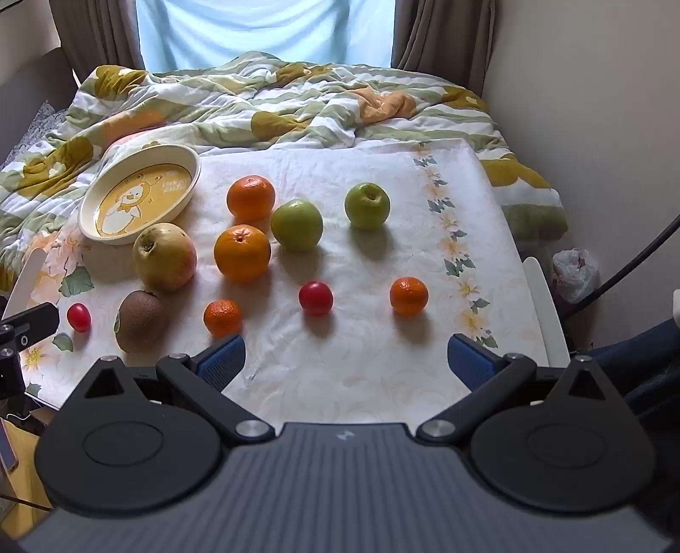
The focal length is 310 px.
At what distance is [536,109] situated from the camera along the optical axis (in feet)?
2.71

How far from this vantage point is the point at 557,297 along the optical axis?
68.4 centimetres

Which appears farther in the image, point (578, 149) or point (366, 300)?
point (578, 149)

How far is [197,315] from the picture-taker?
0.28m

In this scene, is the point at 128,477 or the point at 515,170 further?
the point at 515,170

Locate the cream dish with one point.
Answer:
(92, 212)

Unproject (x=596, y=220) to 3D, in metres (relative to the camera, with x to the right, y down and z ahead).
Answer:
(0.657, -0.107, 0.624)

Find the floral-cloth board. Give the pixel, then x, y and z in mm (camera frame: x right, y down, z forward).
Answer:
(361, 374), at (15, 96, 255)

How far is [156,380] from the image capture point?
0.252 feet

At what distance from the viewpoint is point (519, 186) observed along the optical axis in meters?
0.56

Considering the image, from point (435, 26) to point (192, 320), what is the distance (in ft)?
4.63

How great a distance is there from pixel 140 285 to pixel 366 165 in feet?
1.08

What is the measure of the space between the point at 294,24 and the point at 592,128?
1.30 m

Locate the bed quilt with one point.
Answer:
(264, 106)

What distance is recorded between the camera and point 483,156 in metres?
0.76

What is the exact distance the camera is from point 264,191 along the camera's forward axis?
33.6 centimetres

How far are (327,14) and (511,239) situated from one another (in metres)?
1.40

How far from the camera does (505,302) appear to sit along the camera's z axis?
0.964 feet

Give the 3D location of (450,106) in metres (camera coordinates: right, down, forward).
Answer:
(0.362, -0.524, 0.940)

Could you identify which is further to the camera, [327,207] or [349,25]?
[349,25]
